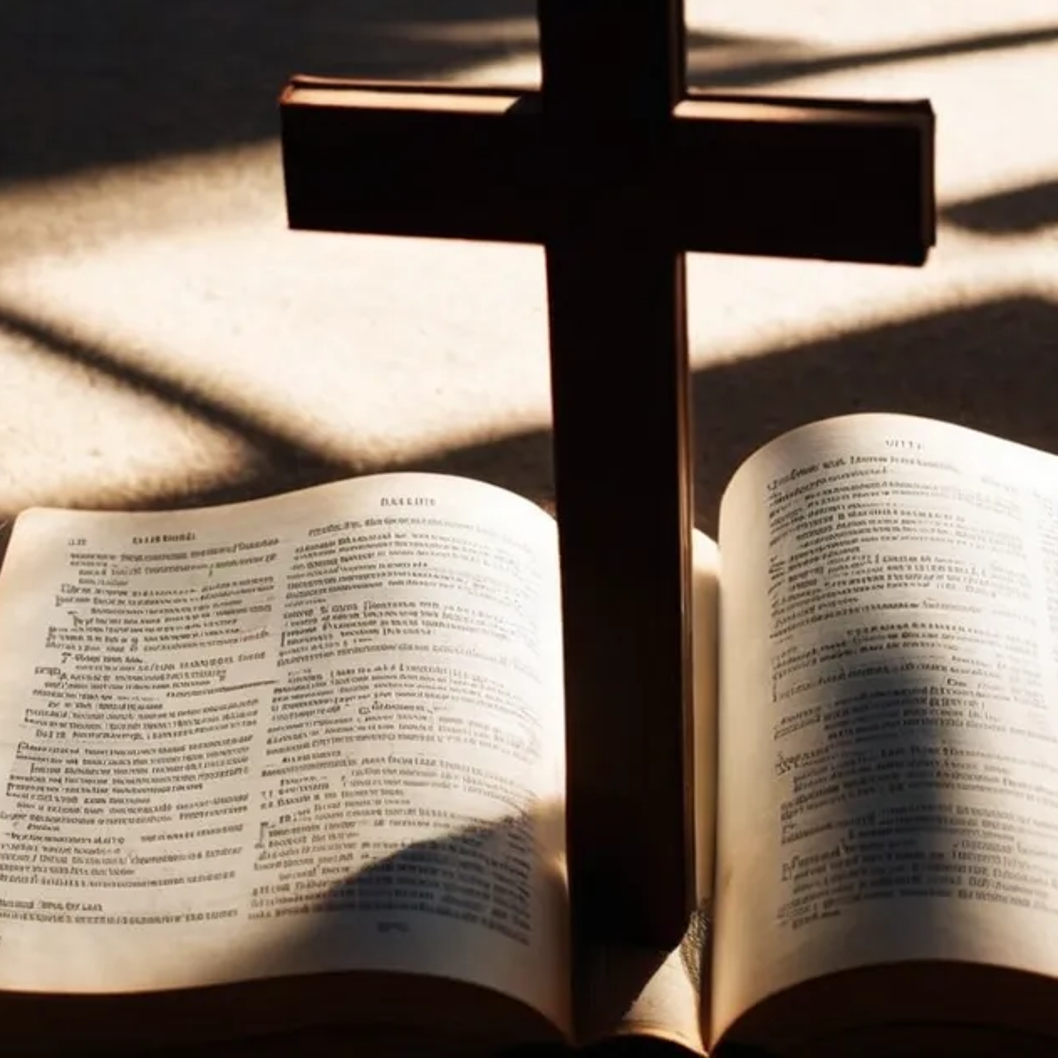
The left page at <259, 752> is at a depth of 0.69 m.
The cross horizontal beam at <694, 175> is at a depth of 0.62 m.
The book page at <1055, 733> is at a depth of 0.68 m.
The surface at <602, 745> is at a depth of 0.66 m.
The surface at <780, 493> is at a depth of 0.75 m.
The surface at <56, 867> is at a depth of 0.66 m.
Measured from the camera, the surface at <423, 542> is 0.73 m away.
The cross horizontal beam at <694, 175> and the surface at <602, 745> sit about 0.12 m from each other.
